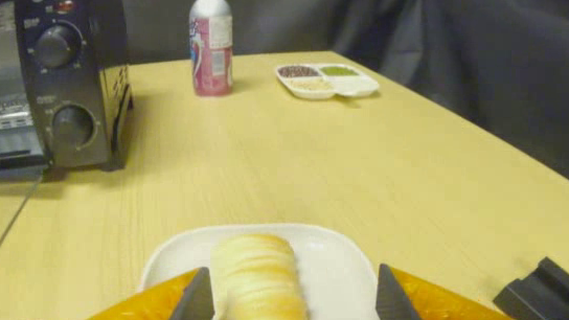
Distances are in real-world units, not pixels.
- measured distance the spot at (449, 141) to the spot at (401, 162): 4 inches.
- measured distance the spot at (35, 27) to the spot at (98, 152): 5 inches.
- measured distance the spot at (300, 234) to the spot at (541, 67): 28 inches.
